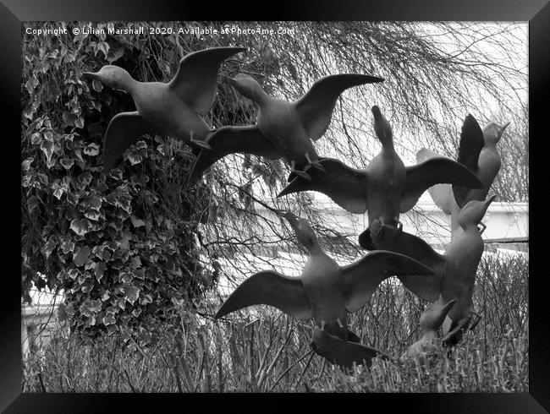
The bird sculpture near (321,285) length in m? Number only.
0.82
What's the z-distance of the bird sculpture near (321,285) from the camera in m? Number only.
3.73
